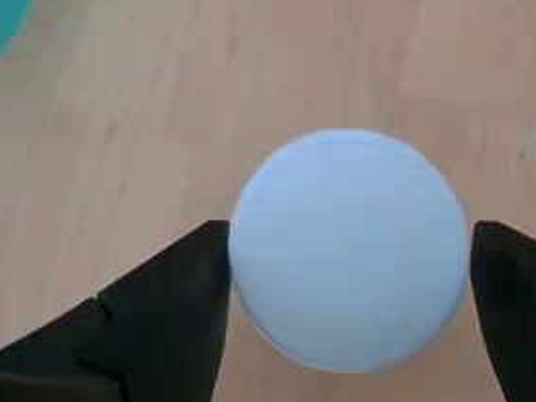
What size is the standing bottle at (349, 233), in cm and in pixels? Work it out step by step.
Physical span ≈ 3.8 cm
Edges: (349, 129), (349, 372)
Span in the image = 372 − 129 = 243 px
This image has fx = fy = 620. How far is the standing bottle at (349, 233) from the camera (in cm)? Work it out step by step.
Depth = focal length × physical span / span in the image = 620 × 3.8 / 243 = 9.7 cm
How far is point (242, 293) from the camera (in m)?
0.10
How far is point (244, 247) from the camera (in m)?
0.10
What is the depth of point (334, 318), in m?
0.10
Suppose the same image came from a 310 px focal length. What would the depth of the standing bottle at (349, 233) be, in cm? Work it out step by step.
Depth = focal length × physical span / span in the image = 310 × 3.8 / 243 = 4.8 cm
